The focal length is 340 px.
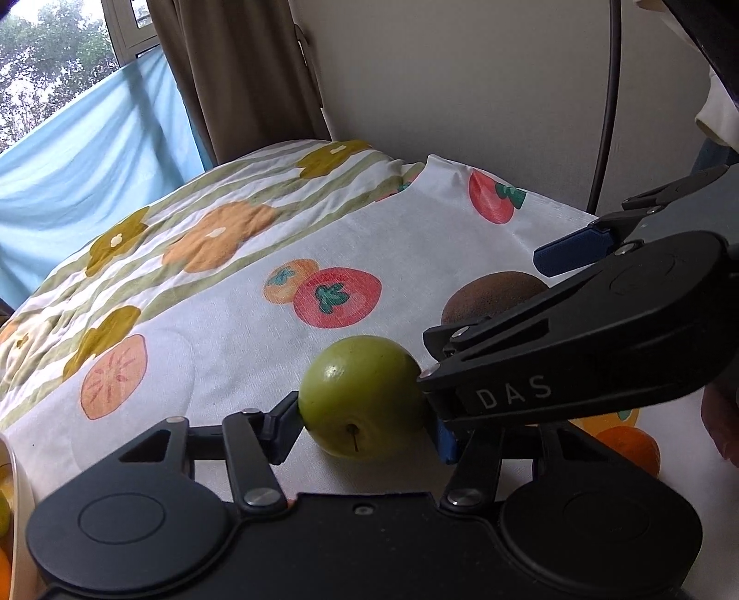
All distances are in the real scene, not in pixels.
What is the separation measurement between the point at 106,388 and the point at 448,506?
0.898 feet

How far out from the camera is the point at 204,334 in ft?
0.777

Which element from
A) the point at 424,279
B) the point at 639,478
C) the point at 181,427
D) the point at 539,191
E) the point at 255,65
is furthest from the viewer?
the point at 255,65

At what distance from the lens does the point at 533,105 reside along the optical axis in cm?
56.4

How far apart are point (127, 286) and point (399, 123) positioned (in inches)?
35.60

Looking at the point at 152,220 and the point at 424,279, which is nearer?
the point at 424,279

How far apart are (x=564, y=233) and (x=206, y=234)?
765 millimetres

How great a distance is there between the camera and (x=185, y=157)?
123.9cm

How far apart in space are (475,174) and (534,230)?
9.4cm

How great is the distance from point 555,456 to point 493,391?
0.025 meters

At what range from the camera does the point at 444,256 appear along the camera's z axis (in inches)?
9.64

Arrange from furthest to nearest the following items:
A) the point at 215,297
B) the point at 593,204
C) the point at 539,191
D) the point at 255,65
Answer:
the point at 255,65 > the point at 539,191 > the point at 593,204 > the point at 215,297

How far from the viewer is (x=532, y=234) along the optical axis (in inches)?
8.79

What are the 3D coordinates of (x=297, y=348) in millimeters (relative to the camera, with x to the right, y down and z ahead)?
(-41, 18, 211)

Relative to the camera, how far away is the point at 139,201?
1.201m

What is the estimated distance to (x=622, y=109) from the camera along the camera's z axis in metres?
0.405

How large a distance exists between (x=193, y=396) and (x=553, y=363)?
20.5 cm

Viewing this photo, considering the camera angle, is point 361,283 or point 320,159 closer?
point 361,283

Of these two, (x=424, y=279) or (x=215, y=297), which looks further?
(x=215, y=297)

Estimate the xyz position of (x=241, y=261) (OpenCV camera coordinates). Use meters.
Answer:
(-0.241, -0.115, 0.642)

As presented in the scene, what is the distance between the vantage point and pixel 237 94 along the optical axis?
1.065 m

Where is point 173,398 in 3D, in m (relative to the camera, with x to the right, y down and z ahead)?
(-0.126, 0.052, 0.199)

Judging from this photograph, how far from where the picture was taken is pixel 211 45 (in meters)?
0.873
